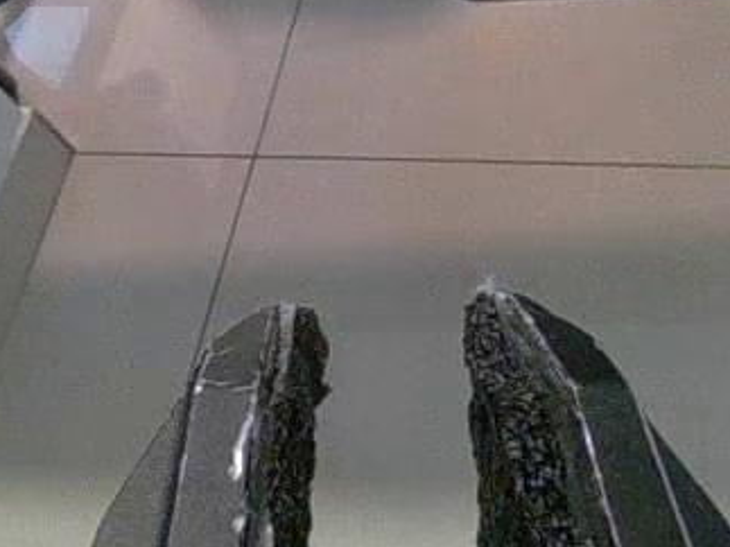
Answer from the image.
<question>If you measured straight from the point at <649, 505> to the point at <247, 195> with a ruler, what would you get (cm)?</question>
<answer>99cm</answer>
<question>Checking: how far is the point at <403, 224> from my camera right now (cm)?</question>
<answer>98cm</answer>
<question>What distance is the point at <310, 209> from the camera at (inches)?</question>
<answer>40in</answer>
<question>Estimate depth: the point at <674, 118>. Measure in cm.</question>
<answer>95cm</answer>
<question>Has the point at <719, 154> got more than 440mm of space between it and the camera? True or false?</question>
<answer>True</answer>
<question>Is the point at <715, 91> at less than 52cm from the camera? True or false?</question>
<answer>False</answer>
